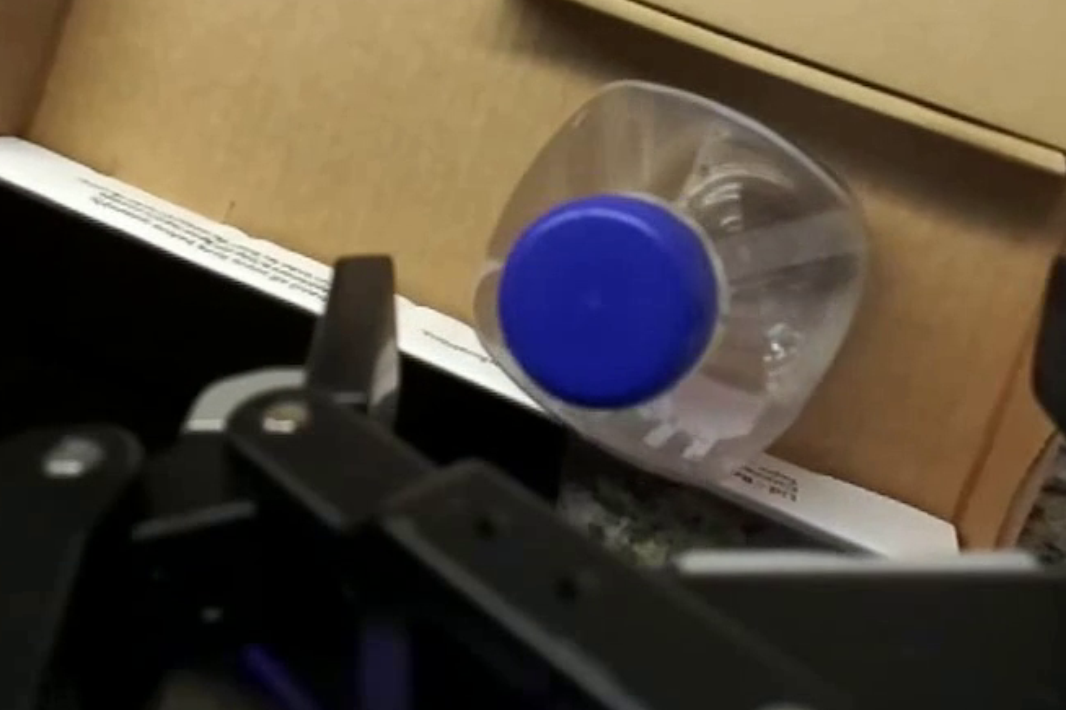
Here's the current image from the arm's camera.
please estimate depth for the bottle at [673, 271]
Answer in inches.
6.4
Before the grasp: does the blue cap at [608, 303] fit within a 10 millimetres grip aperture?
no
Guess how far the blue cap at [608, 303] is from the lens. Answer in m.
0.164
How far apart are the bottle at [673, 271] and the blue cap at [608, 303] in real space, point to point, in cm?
1.0
